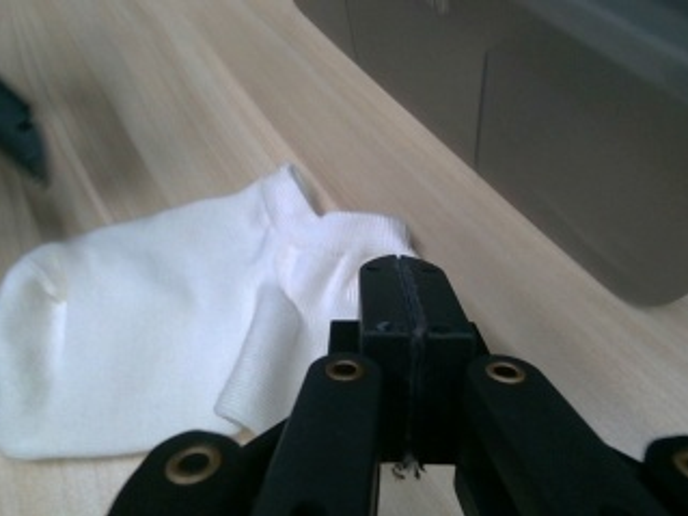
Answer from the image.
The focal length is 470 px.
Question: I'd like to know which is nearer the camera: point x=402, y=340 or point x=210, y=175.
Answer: Point x=402, y=340

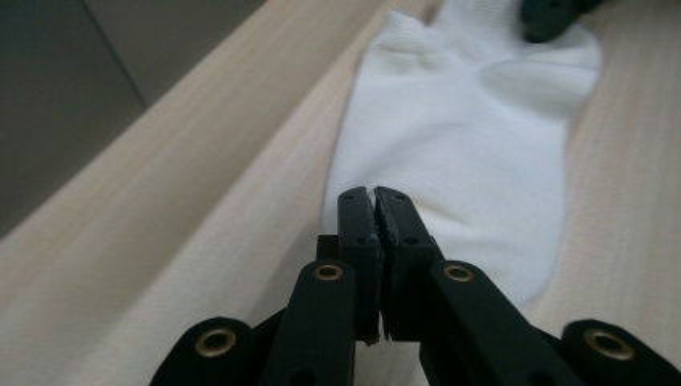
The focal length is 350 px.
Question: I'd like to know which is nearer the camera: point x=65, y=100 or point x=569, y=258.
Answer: Point x=65, y=100

